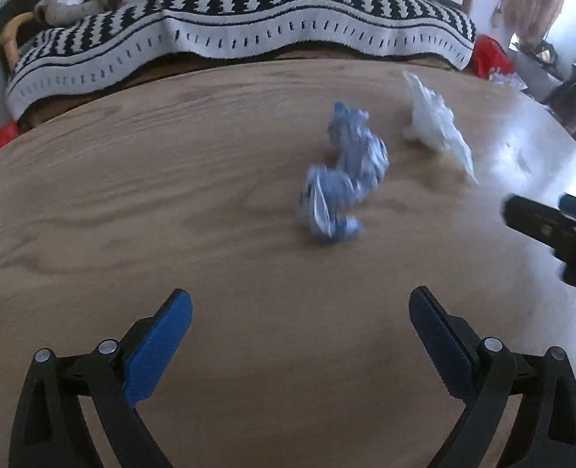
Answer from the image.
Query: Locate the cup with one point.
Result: I can't tell, because I don't see any cup.
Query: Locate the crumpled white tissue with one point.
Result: <436, 128>
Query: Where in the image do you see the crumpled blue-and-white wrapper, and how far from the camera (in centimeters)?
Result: <343, 175>, 14.5cm
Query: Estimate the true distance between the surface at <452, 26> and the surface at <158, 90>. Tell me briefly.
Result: From the surface at <452, 26> to the surface at <158, 90> it is 97.9cm.
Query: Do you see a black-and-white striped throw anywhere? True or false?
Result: true
